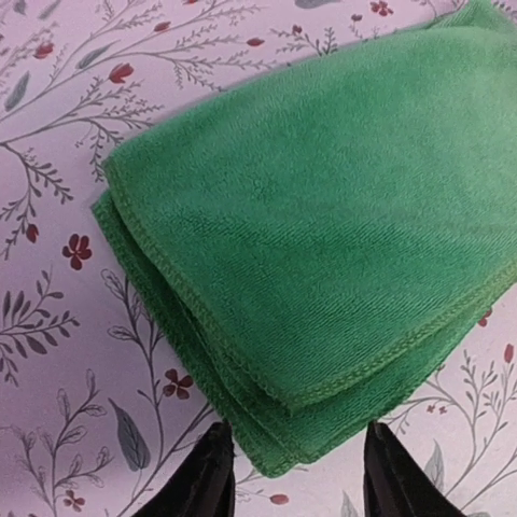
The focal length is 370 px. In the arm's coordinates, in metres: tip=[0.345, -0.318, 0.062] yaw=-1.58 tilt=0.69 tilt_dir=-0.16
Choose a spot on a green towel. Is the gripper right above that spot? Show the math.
Green towel: pixel (317, 228)
Spot straight below the gripper: (288, 414)
Offset right in the image ≈ 0.011 m
Offset up in the image ≈ 0.073 m
Image right, in the arm's axes = (cos(yaw), sin(yaw)) = (cos(-1.58), sin(-1.58)) = (-0.009, -1.000)
Image up, in the arm's axes = (-sin(yaw), cos(yaw)) = (1.000, -0.009)
Move = offset right × image right + offset up × image up = 0.011 × (-0.009, -1.000) + 0.073 × (1.000, -0.009) = (0.073, -0.012) m
Goal = tip + move = (0.345, -0.318) + (0.073, -0.012) = (0.418, -0.330) m
Length of the move = √(0.073² + (-0.012)²) = 0.074 m
Lined up (within 0.02 m)? 0.074 ≥ 0.02, so no
